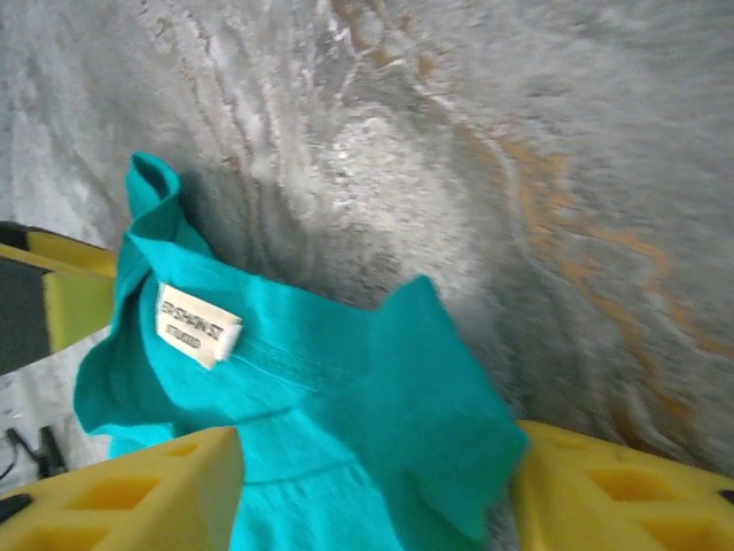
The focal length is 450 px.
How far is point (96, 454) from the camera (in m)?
0.370
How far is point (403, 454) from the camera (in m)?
0.081
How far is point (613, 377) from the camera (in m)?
0.083
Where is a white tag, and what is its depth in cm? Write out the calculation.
Pixel: (197, 324)
Edge pixels: (181, 352), (204, 301)
Apparent size = sqrt((204 - 181)**2 + (352 - 301)**2) = 56 px
Real size ~ 1.7 cm
Distance from the camera = focal length * real size / apparent size = 450 * 1.7 / 56 = 13.7 cm
